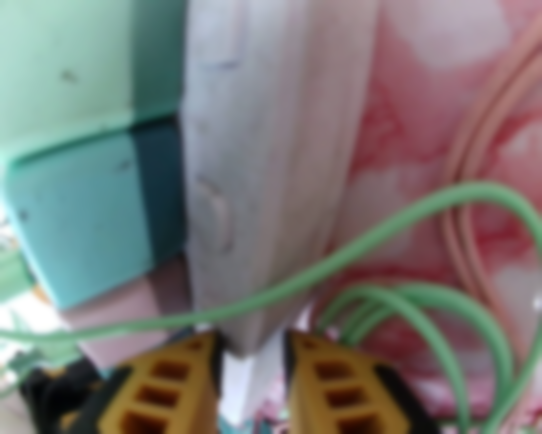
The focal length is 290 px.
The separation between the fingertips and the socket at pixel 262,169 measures 0.069 m.
